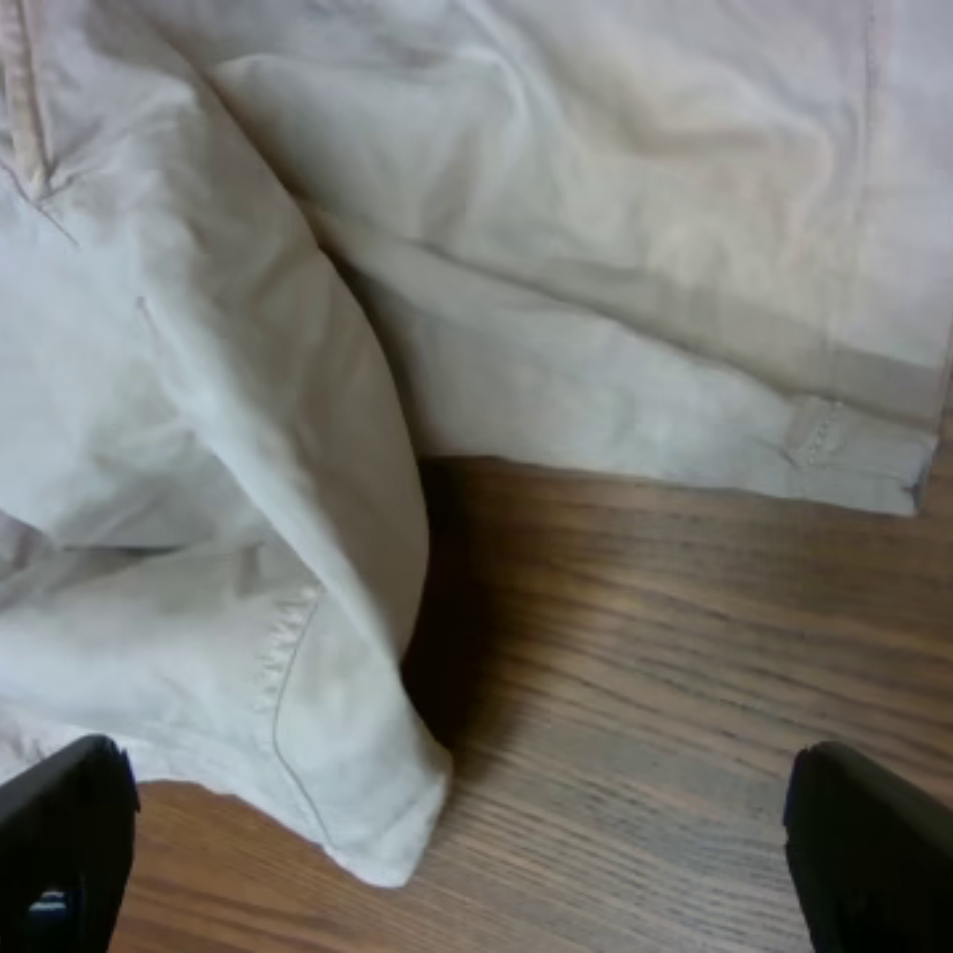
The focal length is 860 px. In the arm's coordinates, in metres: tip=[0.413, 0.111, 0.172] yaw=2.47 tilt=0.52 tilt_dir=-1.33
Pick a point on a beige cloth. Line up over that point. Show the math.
Beige cloth: pixel (639, 194)
Spot straight below the gripper: (707, 524)
Error right in the image ≈ -0.024 m
Error up in the image ≈ 0.097 m
Image right, in the arm's axes = (cos(yaw), sin(yaw)) = (cos(2.47), sin(2.47)) = (-0.783, 0.622)
Image up, in the arm's axes = (-sin(yaw), cos(yaw)) = (-0.622, -0.783)
Move = error right × image right + error up × image up = -0.024 × (-0.783, 0.622) + 0.097 × (-0.622, -0.783) = (-0.042, -0.091) m
Target = tip + move = (0.413, 0.111) + (-0.042, -0.091) = (0.371, 0.020) m
Length of the move = √((-0.042)² + (-0.091)²) = 0.100 m
Lined up to begin with (within 0.02 m)? 0.100 ≥ 0.02, so no
